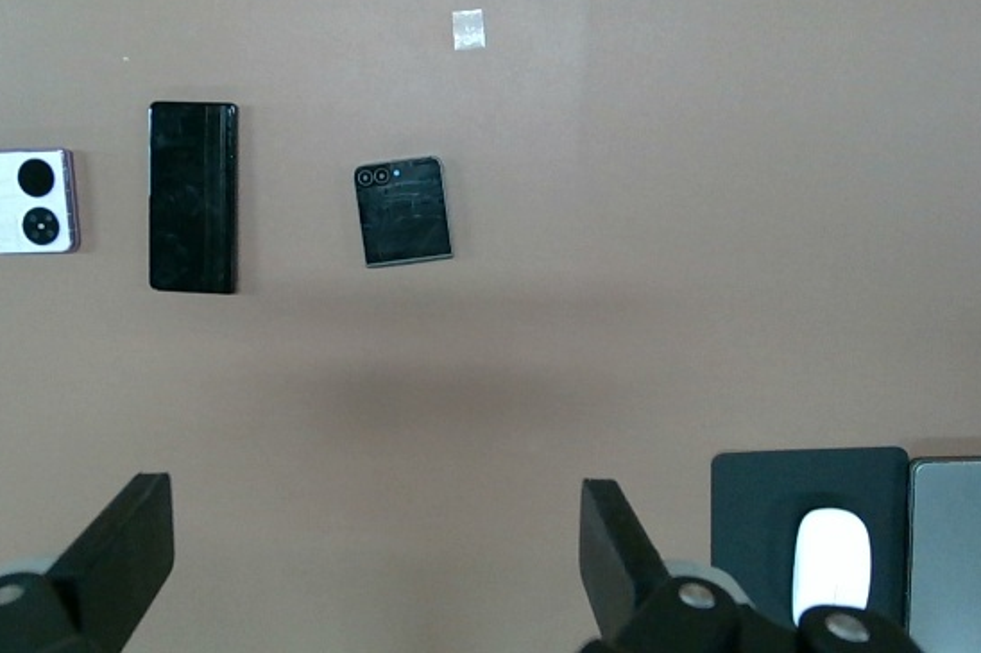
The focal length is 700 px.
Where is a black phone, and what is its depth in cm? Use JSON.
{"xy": [192, 133], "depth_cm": 55.8}
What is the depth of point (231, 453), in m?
0.599
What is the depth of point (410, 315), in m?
0.576
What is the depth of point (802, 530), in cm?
57.0
